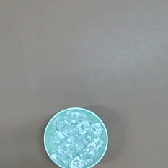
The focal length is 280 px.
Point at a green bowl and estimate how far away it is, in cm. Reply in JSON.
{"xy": [48, 141], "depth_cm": 60.0}
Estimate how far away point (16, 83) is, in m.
0.628
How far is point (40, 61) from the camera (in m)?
0.624
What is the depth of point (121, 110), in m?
0.627
